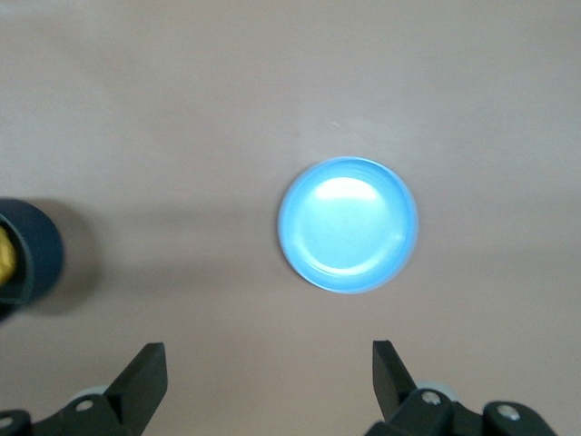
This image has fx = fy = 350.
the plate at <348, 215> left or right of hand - right
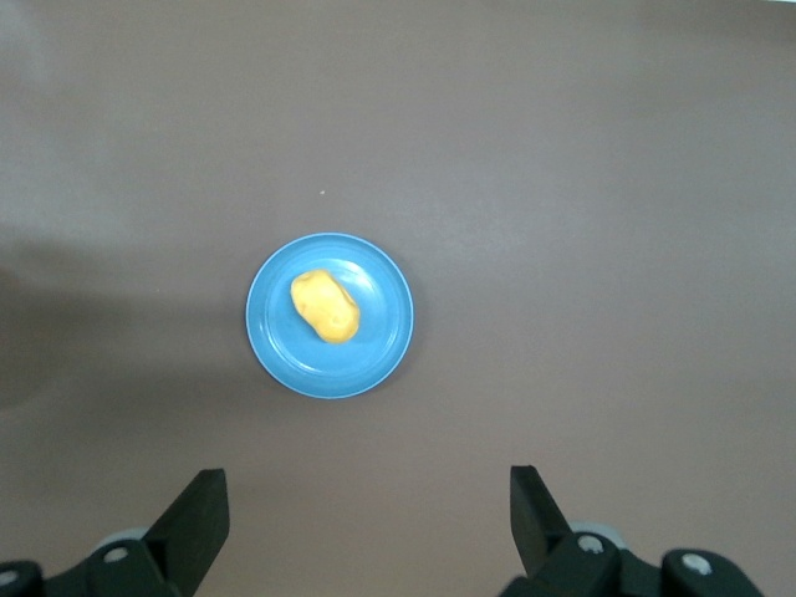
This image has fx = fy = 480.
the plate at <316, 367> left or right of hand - left
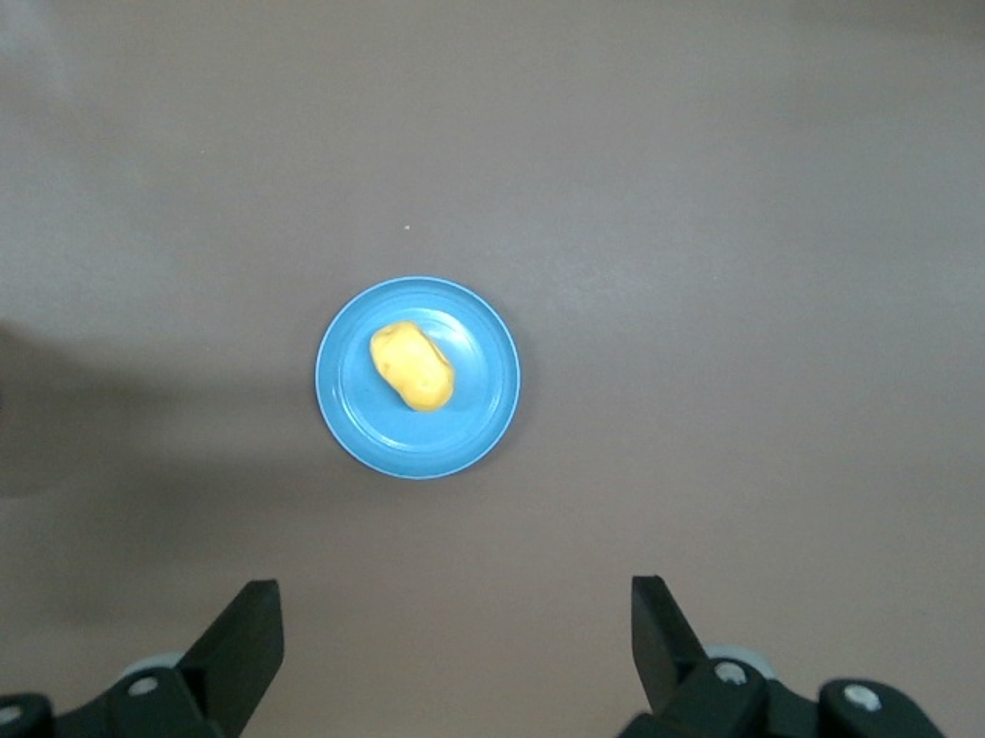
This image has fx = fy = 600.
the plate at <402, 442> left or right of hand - left
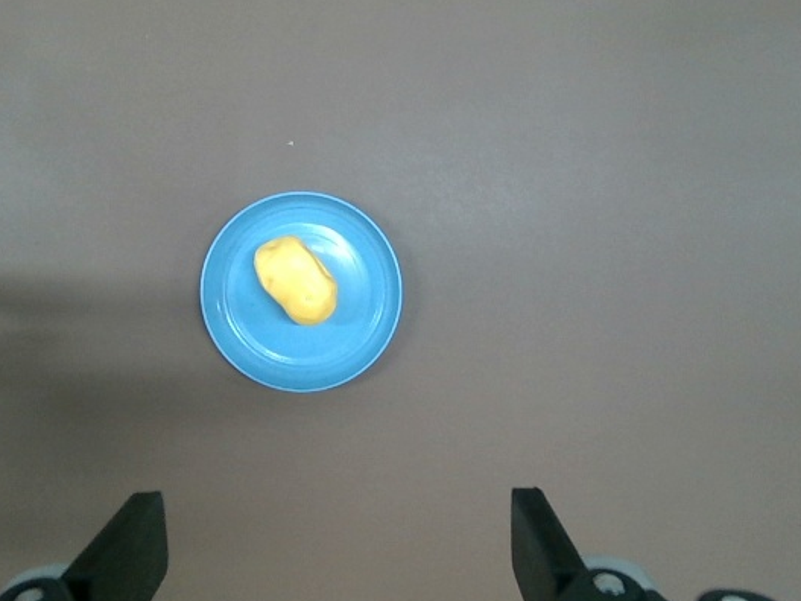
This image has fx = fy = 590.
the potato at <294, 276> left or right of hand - left
